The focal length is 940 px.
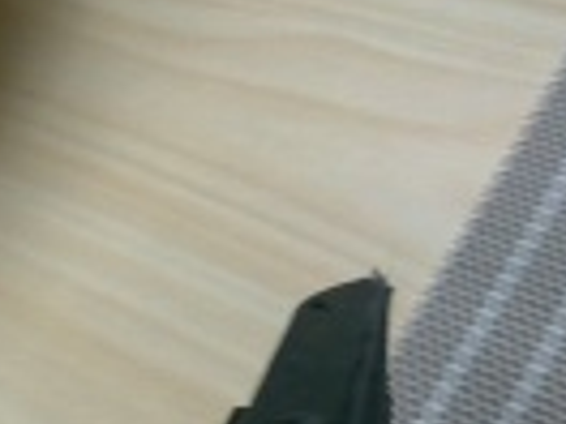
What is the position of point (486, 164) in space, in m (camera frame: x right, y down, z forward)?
(0.040, -0.009, 0.178)

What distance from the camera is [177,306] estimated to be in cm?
18.8

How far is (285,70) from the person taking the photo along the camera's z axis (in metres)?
0.21

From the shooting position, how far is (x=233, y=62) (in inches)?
8.69

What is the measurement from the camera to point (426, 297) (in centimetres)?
16.7

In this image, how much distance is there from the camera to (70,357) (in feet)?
0.62

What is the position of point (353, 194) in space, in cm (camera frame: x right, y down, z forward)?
(1.5, -0.3, 18.6)

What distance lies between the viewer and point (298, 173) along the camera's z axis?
0.20 m

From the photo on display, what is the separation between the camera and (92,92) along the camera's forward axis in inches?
9.15

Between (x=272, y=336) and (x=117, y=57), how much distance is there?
0.09 m

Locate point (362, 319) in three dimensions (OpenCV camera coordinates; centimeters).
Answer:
(0.8, 1.0, 9.1)

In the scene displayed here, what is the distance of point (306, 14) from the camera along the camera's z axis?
0.22 m

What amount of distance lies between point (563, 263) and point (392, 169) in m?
0.04

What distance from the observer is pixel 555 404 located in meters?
0.15

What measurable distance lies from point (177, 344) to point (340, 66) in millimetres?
70
